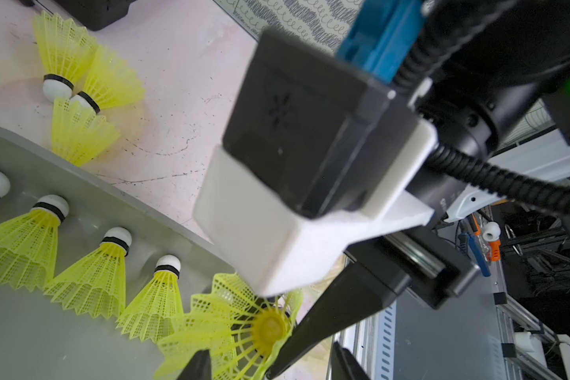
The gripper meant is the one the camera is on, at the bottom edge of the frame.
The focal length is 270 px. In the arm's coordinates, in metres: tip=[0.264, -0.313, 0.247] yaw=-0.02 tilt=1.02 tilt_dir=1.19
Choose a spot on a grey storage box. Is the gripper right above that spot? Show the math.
Grey storage box: pixel (1, 374)
Where the gripper would land: (160, 358)
Gap right in the image ≈ -0.120 m
Gap up in the image ≈ -0.009 m
Image right, in the arm's axes = (cos(yaw), sin(yaw)) = (cos(-0.02), sin(-0.02)) = (1.000, -0.020)
Image up, in the arm's axes = (-sin(yaw), cos(yaw)) = (0.020, 1.000)
Move = gap right × image right + gap up × image up = -0.120 × (1.000, -0.020) + (-0.009) × (0.020, 1.000) = (-0.120, -0.007) m
Target = tip + move = (0.264, -0.313) + (-0.120, -0.007) = (0.144, -0.320) m
Length of the move = √((-0.120)² + (-0.007)²) = 0.120 m
Lined up (within 0.02 m)? 0.120 ≥ 0.02, so no
